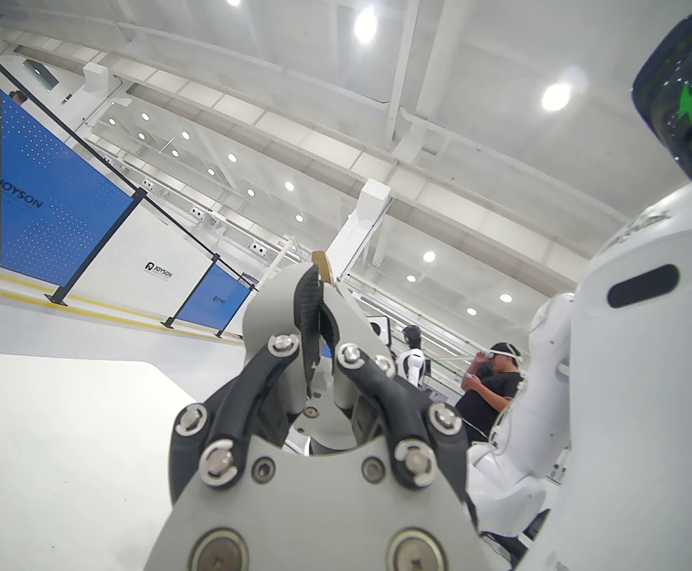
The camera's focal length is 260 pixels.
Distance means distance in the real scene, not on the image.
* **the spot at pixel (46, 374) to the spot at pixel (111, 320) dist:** 8.2 feet
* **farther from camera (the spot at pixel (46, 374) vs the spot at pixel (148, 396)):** The spot at pixel (148, 396)
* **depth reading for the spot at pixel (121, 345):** 6.8 feet
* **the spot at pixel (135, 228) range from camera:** 7.6 feet
